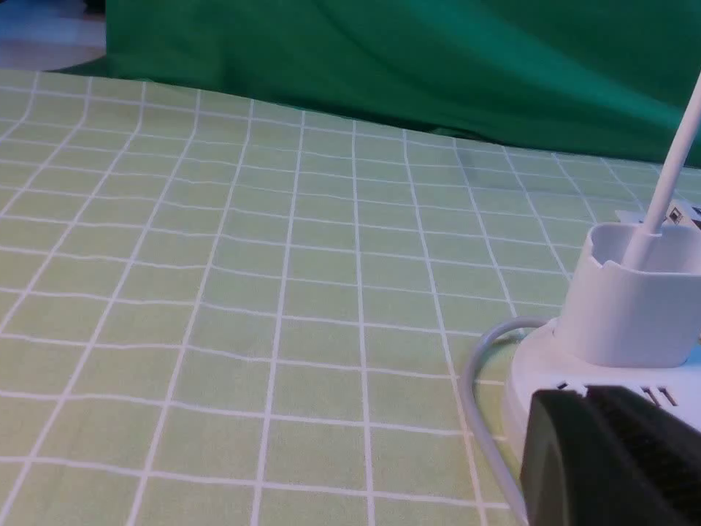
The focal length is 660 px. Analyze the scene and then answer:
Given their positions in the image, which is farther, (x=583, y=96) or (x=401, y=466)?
(x=583, y=96)

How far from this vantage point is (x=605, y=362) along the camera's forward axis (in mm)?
324

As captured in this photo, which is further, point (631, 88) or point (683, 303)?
point (631, 88)

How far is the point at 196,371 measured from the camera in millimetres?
343

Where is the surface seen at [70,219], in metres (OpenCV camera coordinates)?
(-0.195, -0.030, 0.456)

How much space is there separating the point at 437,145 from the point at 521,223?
0.146 metres

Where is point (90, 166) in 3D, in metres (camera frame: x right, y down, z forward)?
(-0.209, -0.078, 0.527)

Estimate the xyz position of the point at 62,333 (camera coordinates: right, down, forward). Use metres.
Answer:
(-0.157, 0.039, 0.357)

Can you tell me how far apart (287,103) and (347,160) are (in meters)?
0.132

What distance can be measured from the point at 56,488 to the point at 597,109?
562 millimetres

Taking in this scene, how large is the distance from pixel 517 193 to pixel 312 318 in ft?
0.833

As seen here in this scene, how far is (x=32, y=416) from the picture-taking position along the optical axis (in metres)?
0.307

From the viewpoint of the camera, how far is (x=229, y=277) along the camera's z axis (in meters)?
0.417

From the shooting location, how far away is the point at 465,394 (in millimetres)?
342

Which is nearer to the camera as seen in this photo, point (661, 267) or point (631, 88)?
point (661, 267)

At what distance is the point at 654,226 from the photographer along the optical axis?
0.321m

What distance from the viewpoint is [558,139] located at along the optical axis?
647mm

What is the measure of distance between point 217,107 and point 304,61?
97 millimetres

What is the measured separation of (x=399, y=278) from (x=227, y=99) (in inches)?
13.21

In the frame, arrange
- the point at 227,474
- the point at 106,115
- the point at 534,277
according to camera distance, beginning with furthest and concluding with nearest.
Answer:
the point at 106,115
the point at 534,277
the point at 227,474

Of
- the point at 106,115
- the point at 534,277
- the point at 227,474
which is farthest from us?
the point at 106,115

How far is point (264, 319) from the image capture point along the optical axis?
38.4 cm

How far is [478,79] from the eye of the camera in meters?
0.636
